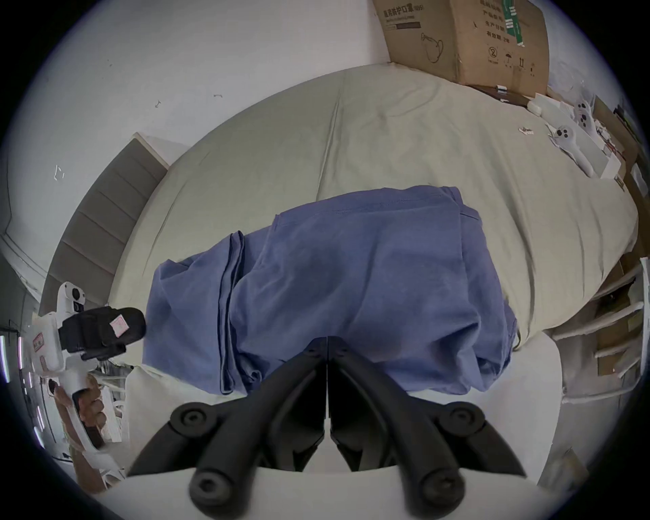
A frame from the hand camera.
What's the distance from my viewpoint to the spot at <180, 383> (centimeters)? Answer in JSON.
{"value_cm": 17.4}
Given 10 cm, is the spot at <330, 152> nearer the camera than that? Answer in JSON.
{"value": false}
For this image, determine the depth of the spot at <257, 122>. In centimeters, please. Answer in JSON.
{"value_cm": 50.0}
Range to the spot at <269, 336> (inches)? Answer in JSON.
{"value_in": 5.9}
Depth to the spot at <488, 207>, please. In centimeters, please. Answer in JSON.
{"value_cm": 14.8}
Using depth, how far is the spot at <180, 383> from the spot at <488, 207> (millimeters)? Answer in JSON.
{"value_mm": 425}
